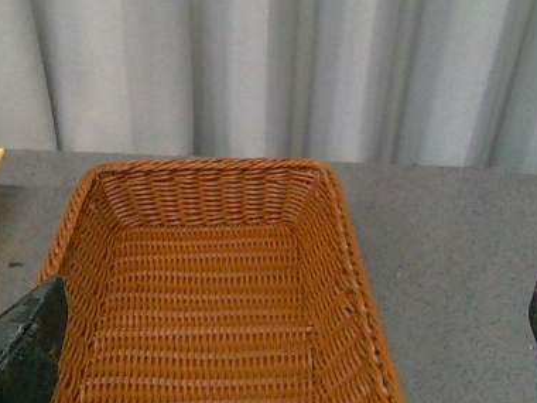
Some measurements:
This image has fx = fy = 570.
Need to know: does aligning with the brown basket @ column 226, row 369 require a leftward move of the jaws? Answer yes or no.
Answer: yes
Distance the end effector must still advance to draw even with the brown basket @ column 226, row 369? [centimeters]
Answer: 19.9 cm
